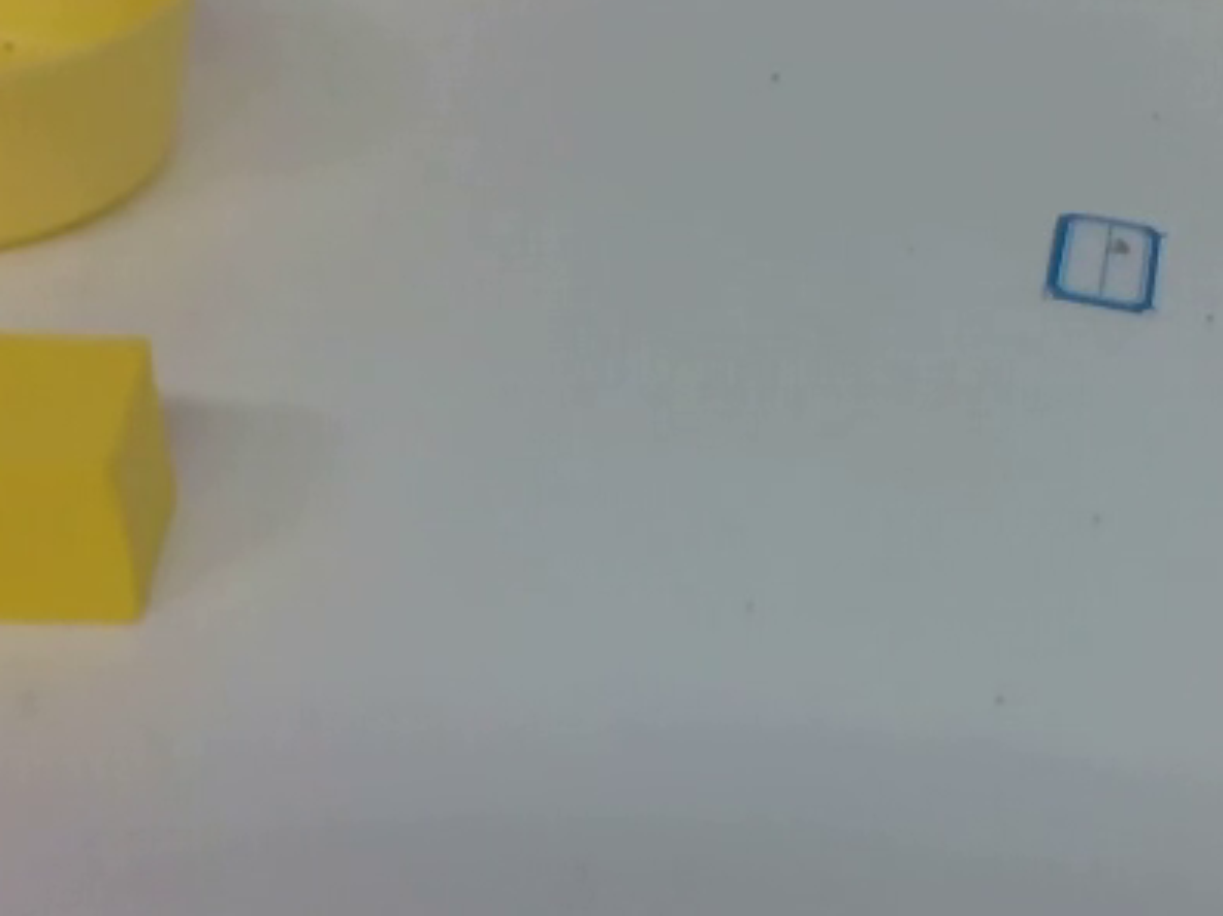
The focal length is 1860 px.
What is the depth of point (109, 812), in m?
0.301
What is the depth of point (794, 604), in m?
0.352
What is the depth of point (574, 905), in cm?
29.7
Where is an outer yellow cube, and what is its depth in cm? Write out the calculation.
Location: (29, 478)
Edge pixels: (27, 335), (27, 620)
Span in pixels = 620 - 335 = 285 px
True span ≈ 4.9 cm
Distance = focal length * true span / span in pixels = 1860 * 4.9 / 285 = 32.0 cm
